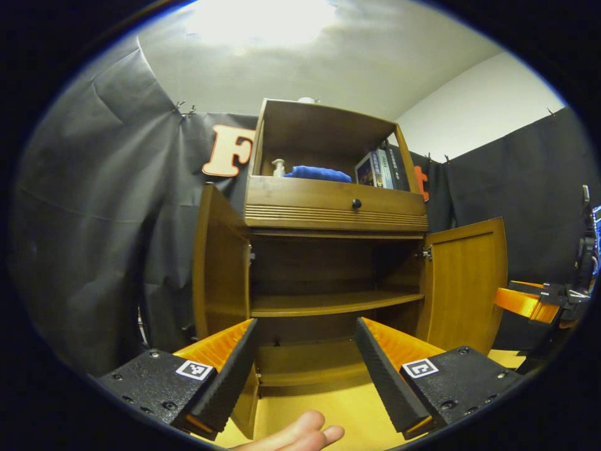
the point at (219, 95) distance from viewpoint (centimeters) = 135
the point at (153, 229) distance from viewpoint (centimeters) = 57
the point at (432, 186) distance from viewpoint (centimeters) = 110
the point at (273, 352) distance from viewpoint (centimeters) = 62
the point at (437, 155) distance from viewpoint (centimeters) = 134
